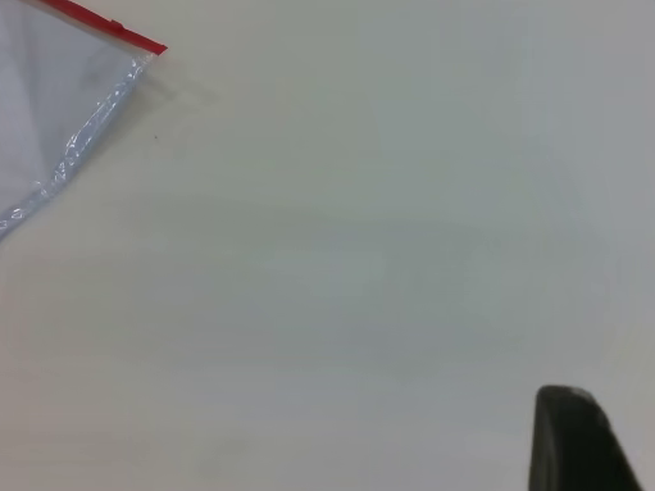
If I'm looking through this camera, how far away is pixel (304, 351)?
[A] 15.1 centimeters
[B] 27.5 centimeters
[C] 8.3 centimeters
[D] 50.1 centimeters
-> D
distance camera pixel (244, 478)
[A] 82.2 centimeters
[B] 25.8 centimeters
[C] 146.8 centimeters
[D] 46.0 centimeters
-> D
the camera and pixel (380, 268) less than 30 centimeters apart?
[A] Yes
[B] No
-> B
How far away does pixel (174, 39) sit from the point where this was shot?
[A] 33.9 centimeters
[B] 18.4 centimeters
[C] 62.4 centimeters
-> C
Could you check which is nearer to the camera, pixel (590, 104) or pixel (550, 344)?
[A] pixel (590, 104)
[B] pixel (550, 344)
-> B
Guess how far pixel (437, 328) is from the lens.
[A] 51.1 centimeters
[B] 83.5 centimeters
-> A
